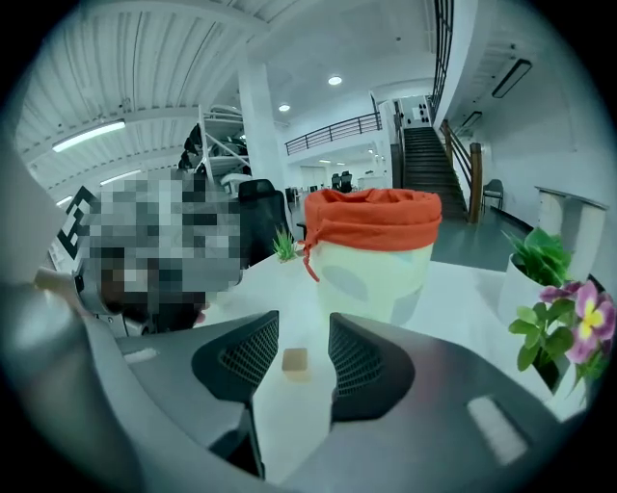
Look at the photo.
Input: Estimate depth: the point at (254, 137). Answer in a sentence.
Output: The point at (254, 137) sits 122.5 centimetres from the camera.
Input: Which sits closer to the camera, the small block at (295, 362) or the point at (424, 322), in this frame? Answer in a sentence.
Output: Between the small block at (295, 362) and the point at (424, 322), the one closer to the camera is the small block at (295, 362).
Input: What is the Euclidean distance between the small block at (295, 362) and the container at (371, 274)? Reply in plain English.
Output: Straight-line distance, the small block at (295, 362) to the container at (371, 274): 13.3 centimetres.
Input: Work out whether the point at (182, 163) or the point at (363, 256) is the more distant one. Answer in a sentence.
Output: Comparing the point at (363, 256) and the point at (182, 163), the more distant object is the point at (182, 163).
